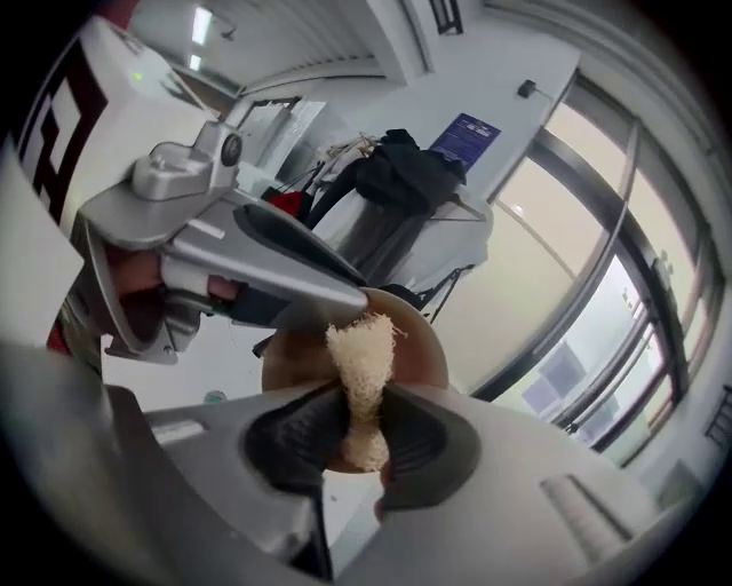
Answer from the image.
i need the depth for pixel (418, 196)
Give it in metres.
Maybe 0.523 m.
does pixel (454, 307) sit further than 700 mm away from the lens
Yes.
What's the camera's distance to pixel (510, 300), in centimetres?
It's roughly 100.8 cm from the lens.
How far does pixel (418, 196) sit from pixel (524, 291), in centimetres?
Around 107.3 cm.
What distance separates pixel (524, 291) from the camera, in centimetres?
Estimated at 96.3 cm.
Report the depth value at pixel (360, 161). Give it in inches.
It's about 24.6 in away.
